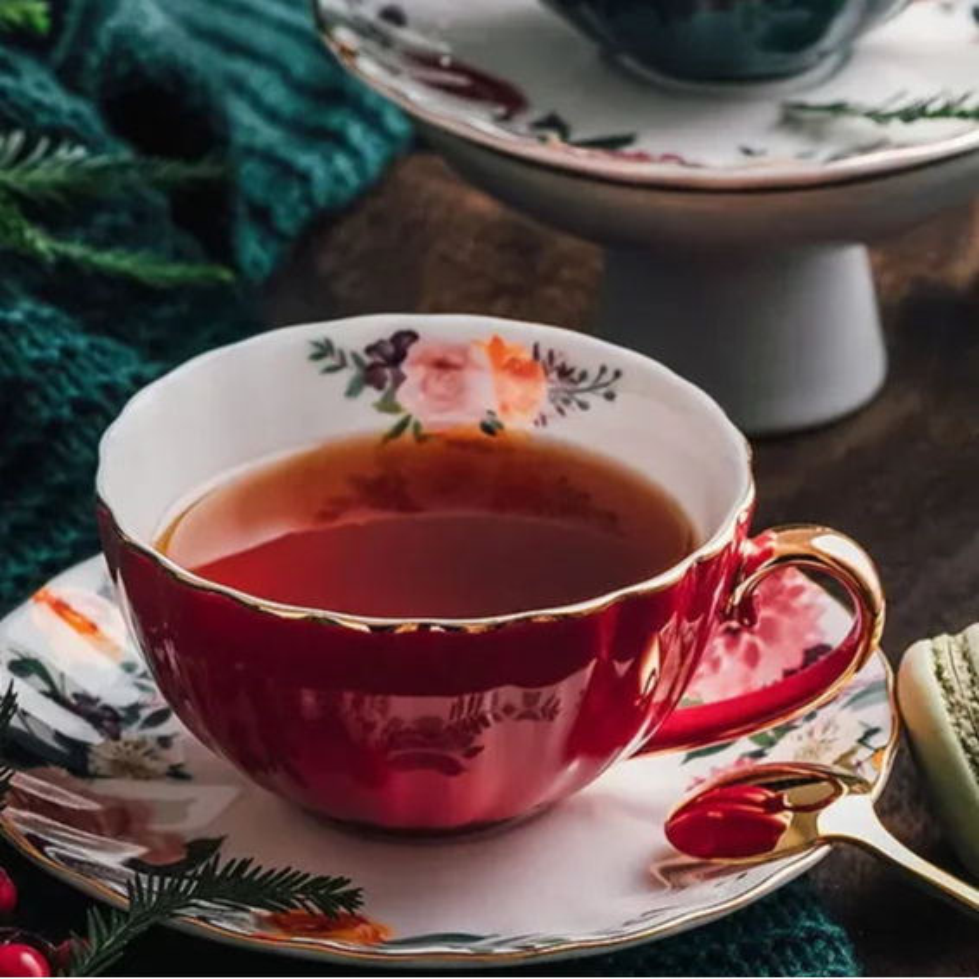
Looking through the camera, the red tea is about 20 inches away.
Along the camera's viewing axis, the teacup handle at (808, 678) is 19 inches out.
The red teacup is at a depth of 17 inches.
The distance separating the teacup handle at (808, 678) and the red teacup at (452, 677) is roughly 3 inches.
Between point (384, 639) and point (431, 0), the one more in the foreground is point (384, 639).
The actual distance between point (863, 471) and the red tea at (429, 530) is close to 5 inches.
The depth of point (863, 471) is 24 inches.
